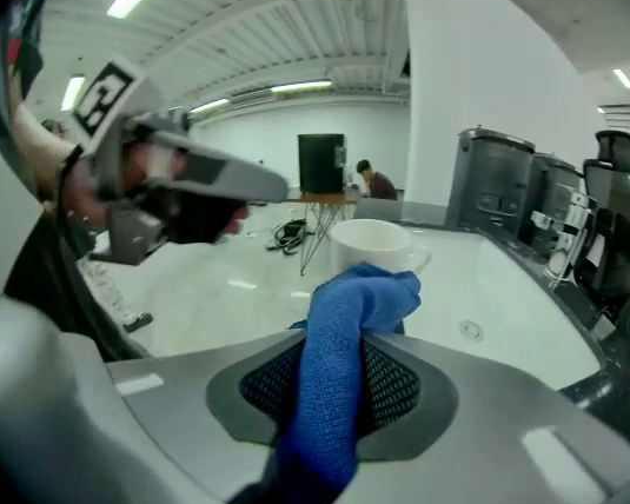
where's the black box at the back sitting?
It's on top of a wooden table with thin legs.
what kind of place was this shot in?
It's a bright indoor room with white walls, a pale shiny floor and strip lights on the ceiling.
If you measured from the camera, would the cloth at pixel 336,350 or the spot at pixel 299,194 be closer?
The cloth at pixel 336,350.
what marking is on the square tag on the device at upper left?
a black and white fiducial-style pattern
